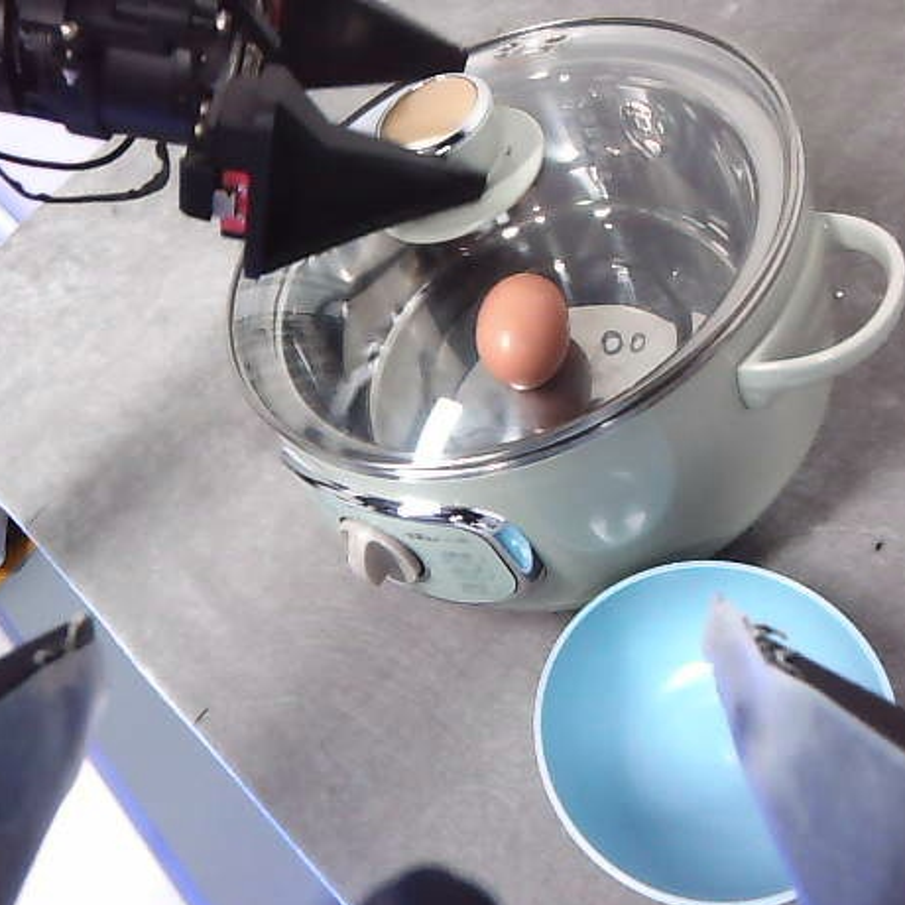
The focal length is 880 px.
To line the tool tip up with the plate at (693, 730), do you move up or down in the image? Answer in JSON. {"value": "down"}
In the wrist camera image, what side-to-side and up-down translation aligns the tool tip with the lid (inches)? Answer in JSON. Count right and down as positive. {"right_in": 3.9, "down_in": -2.3}
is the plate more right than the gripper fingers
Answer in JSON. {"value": true}
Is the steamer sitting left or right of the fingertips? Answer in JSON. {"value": "right"}
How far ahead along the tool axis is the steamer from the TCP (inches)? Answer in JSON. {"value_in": 6.8}
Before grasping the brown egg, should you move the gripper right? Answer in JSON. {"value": true}
